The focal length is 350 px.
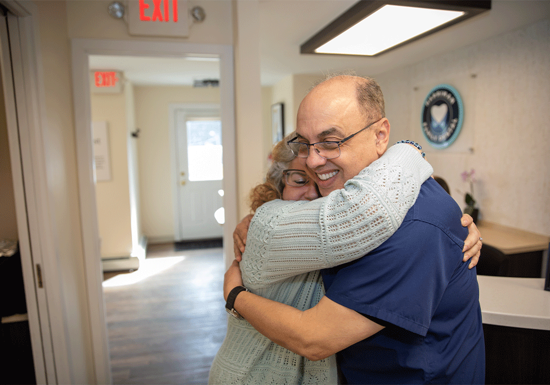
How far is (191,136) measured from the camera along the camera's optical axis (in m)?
6.58

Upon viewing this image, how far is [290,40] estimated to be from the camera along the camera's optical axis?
11.4 feet

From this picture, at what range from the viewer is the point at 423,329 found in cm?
81

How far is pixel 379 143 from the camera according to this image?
1035mm

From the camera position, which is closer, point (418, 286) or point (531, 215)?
point (418, 286)

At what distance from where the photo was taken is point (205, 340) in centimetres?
318

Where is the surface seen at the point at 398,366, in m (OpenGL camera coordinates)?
(0.33, -0.46, -0.94)

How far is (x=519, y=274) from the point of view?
9.45 feet

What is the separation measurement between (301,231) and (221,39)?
77.3 inches

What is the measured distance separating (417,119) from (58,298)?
13.6ft

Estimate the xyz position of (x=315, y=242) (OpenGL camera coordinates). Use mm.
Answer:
(93, -114, -811)

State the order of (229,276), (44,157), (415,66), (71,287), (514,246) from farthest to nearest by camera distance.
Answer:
(415,66) > (514,246) > (71,287) > (44,157) > (229,276)

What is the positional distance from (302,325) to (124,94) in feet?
16.5

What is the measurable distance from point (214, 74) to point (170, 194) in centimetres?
246

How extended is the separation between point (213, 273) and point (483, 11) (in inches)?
161

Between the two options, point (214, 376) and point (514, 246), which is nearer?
point (214, 376)

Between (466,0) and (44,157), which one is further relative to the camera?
(466,0)

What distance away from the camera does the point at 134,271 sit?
507cm

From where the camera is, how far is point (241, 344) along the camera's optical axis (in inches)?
43.6

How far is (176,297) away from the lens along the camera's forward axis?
13.5 ft

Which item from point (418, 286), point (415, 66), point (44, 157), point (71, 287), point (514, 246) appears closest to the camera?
point (418, 286)

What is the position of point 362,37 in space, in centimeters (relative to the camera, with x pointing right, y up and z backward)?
(72, 127, -291)

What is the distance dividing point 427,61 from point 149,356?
4.25 metres
